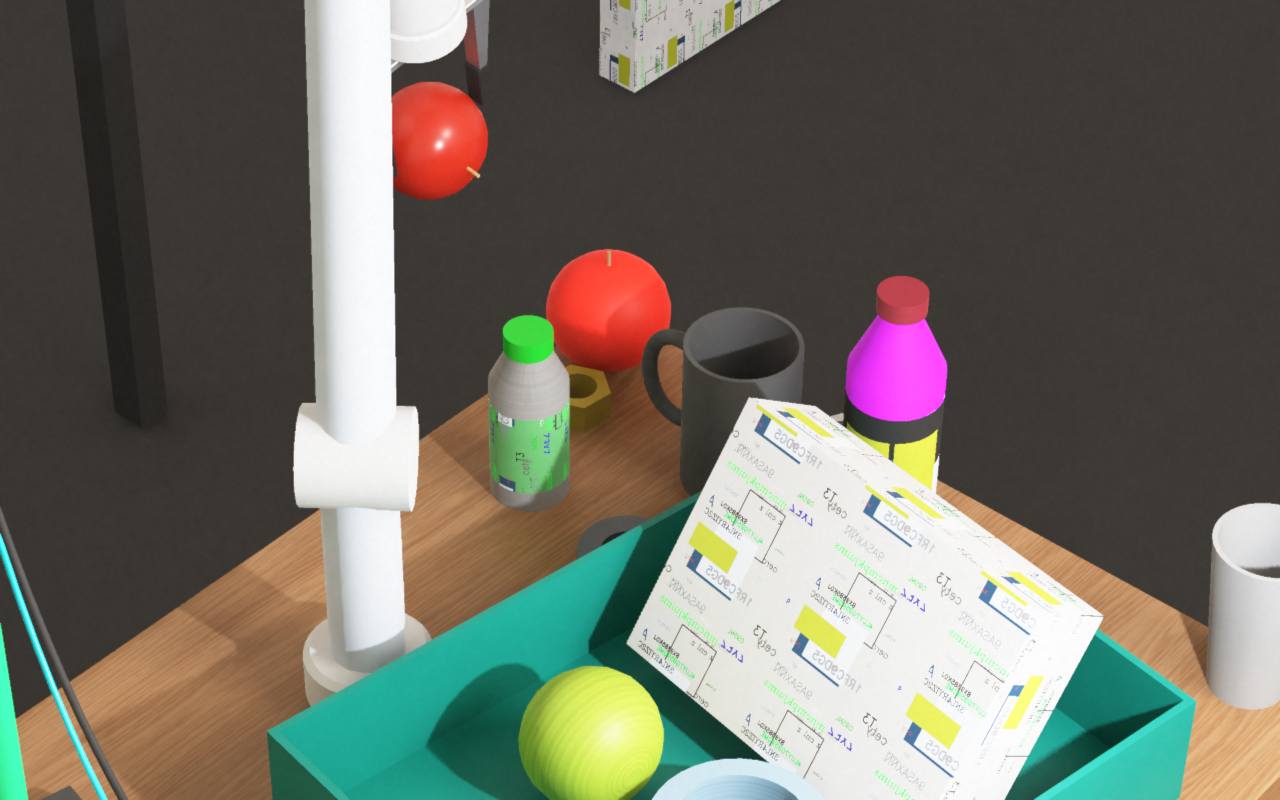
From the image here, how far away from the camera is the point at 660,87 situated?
375.3 centimetres

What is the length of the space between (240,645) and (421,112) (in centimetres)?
41.3

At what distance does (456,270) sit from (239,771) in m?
1.729

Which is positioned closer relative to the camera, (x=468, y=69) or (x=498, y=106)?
(x=468, y=69)

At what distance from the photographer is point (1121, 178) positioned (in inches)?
142.61

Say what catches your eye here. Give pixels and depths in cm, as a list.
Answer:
- bottle [529, 419]: 190.4 cm

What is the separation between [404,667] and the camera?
68.63 inches

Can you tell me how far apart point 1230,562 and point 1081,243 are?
5.871 ft

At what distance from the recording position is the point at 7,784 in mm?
1654

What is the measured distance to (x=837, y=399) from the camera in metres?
3.311

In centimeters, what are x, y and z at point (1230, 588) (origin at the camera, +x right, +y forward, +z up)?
(32.7, 177.1, -10.4)

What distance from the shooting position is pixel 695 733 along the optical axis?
1.803m

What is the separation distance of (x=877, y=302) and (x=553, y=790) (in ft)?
1.122

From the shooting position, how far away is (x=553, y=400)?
190.2 cm

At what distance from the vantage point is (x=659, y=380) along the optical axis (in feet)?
6.500

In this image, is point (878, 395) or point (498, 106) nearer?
point (878, 395)

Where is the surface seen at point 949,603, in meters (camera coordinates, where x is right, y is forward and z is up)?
(0.162, 1.673, -0.107)

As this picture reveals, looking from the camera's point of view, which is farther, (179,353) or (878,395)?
(179,353)
